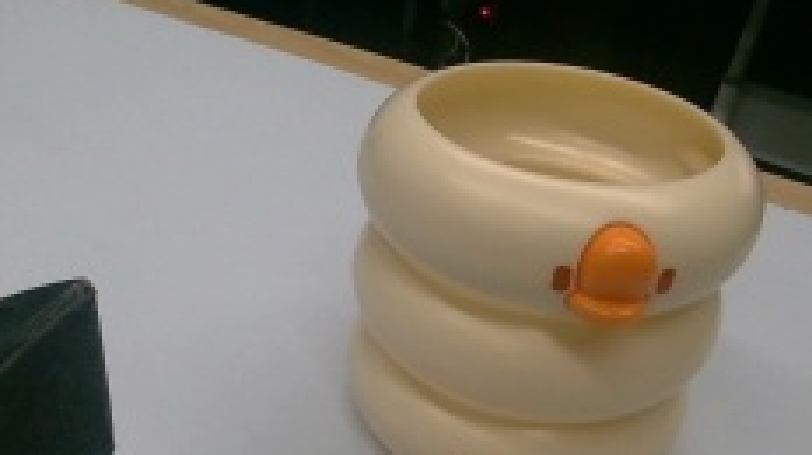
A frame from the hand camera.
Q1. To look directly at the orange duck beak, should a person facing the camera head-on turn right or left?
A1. left

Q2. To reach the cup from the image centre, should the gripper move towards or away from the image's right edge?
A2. towards

